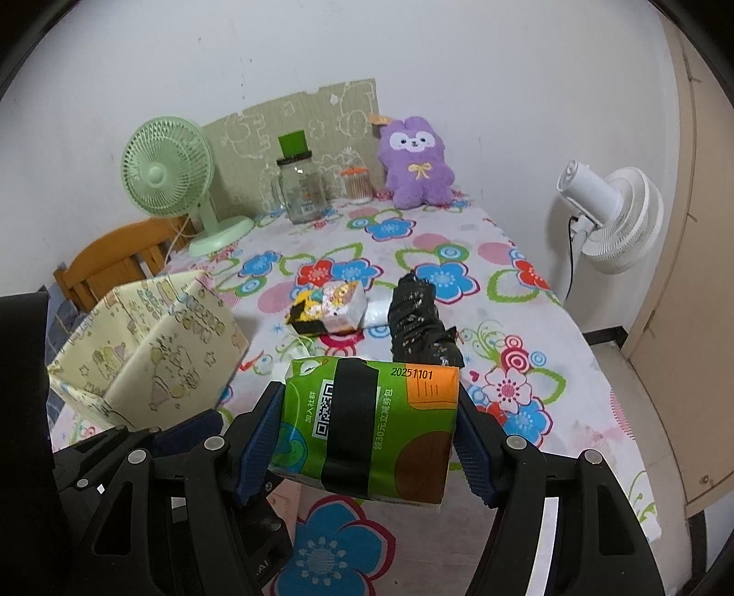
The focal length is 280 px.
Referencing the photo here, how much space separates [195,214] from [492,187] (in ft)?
2.610

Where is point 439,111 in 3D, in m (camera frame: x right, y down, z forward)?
(0.166, -0.452, 0.495)

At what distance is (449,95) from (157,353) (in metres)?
0.686

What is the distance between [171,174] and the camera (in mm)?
376

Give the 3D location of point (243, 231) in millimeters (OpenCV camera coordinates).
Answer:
(-267, -183, 564)

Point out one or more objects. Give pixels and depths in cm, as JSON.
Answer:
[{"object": "green plastic-wrapped tissue pack", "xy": [372, 427], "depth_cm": 9.3}]

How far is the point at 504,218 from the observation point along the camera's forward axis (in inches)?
25.66

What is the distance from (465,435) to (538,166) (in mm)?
748

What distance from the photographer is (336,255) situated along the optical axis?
15.83 inches

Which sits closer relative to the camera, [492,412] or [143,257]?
[492,412]

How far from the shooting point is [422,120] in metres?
0.493

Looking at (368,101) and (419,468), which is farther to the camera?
(368,101)

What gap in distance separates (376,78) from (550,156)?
0.467 m

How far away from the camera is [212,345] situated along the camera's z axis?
0.220 meters

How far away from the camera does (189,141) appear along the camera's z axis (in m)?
0.358

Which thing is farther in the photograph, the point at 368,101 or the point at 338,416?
the point at 368,101

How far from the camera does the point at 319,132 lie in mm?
537

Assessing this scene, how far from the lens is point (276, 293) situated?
35.0cm
